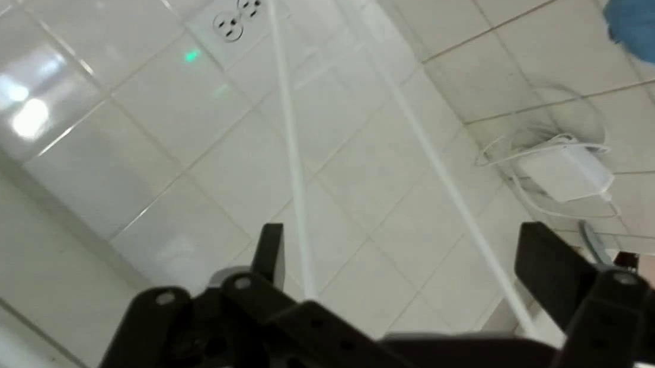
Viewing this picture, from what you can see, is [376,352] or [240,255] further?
[240,255]

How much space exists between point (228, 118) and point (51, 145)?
183 mm

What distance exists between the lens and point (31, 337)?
0.582 feet

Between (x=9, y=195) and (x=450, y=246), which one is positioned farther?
(x=450, y=246)

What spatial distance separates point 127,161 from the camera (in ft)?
1.54

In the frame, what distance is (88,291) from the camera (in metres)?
0.41

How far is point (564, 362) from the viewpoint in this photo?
7.7 centimetres

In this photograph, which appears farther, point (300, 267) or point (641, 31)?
point (300, 267)

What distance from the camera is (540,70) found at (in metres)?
0.49

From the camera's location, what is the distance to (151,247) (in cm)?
47.9

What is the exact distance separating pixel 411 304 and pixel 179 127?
0.39 metres

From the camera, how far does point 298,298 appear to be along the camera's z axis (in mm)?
547

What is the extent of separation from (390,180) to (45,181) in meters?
0.41

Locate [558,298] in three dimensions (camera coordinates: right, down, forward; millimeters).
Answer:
(70, 35, 134)

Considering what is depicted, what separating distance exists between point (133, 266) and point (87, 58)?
22.5 centimetres

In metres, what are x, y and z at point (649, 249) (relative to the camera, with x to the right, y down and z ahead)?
(0.421, 0.086, 0.576)

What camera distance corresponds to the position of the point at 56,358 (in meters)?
0.18

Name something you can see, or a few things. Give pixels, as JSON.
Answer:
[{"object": "hanger", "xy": [294, 146]}]
